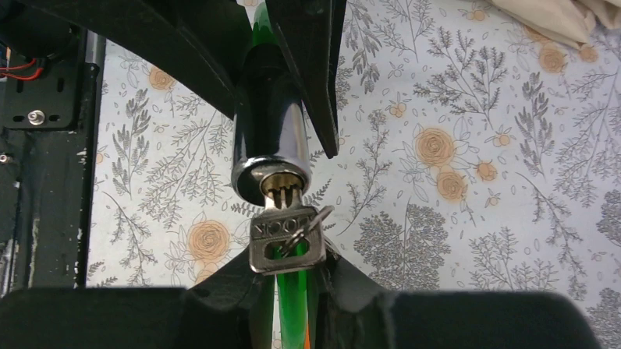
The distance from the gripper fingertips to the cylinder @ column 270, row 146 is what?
6.8 cm.
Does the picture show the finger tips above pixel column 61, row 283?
Yes.
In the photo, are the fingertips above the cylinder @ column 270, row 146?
No.
